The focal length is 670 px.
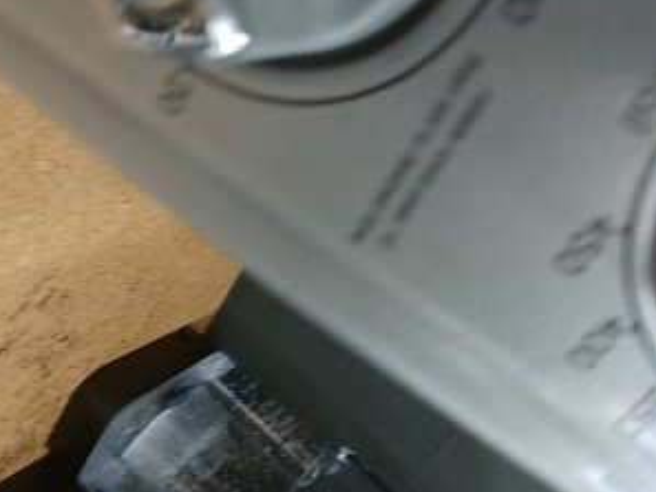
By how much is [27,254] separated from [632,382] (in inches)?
10.46

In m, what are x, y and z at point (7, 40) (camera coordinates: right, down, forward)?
(-0.035, -0.023, 0.076)

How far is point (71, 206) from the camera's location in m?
0.283

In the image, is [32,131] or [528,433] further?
[32,131]

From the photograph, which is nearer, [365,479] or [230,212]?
[230,212]

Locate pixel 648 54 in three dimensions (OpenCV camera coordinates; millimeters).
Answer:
(26, -15, 54)

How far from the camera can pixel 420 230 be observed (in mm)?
65

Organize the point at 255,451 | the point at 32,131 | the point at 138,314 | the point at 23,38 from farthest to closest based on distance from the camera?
the point at 255,451, the point at 138,314, the point at 32,131, the point at 23,38

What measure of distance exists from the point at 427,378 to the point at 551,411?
0.013 metres

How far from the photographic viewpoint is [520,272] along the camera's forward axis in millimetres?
63

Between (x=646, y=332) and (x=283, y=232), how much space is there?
0.036 meters

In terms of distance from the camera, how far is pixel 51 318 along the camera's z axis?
13.16 inches

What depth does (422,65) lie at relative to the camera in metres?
0.060

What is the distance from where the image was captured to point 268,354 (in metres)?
0.524

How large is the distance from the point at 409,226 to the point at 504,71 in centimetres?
1.7

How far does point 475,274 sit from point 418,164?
12 mm

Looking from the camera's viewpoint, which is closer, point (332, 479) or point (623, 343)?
point (623, 343)

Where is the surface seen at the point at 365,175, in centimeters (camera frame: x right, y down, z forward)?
(0.4, -0.7, 6.5)

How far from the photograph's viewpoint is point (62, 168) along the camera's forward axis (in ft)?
0.860

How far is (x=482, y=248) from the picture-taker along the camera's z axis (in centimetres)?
6.3

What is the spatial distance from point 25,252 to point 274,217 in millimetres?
240

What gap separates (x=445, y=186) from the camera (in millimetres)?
63

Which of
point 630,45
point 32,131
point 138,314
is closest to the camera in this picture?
point 630,45
